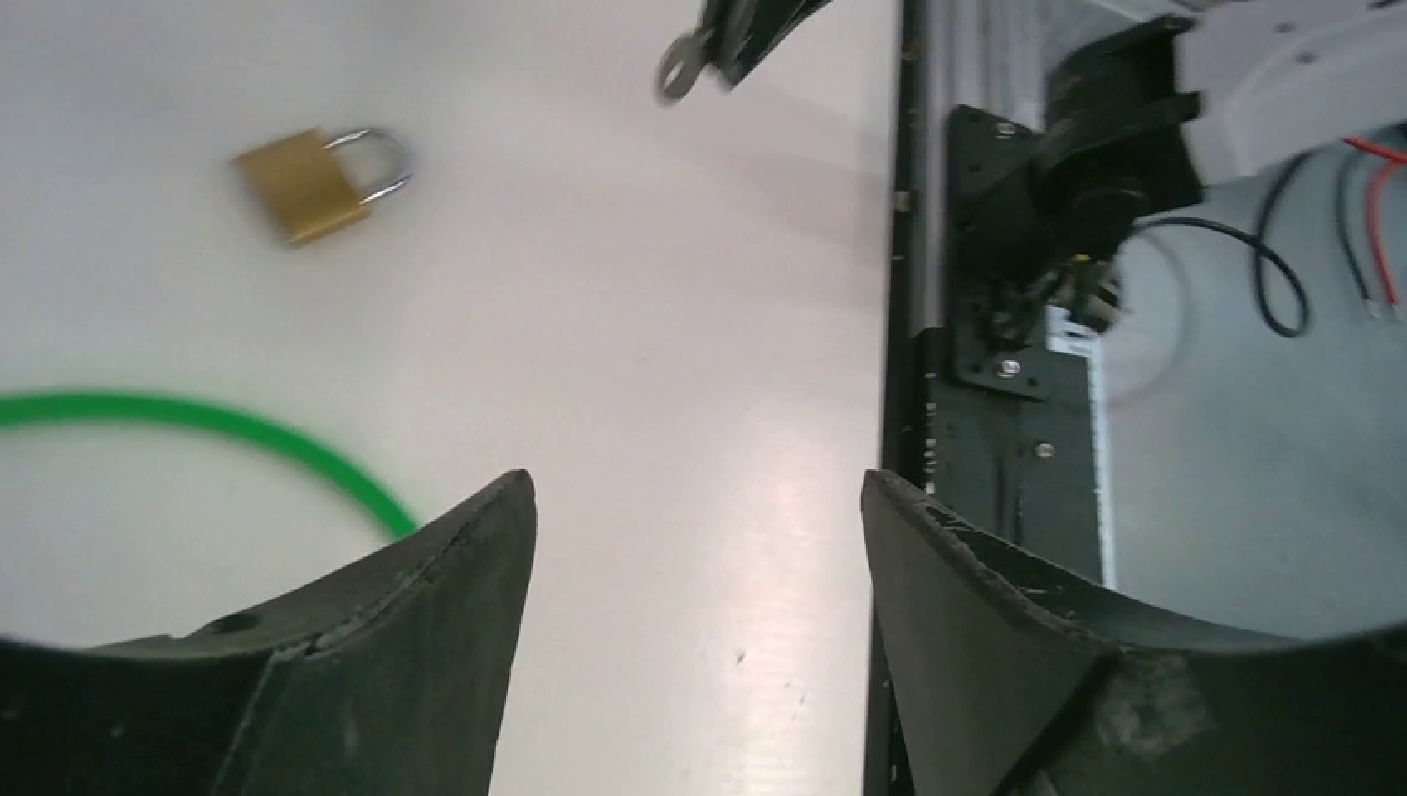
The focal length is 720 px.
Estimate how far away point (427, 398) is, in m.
0.329
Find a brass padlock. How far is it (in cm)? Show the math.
Pixel: (314, 203)
Edges: (264, 203), (403, 142)
Apparent span = √((403 - 264)² + (203 - 142)²) = 152 px
Physical span ≈ 7.3 cm
Depth = focal length · physical span / apparent span = 720 · 7.3 / 152 = 34.6 cm
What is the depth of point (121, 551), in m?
0.279
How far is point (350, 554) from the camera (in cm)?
30.3
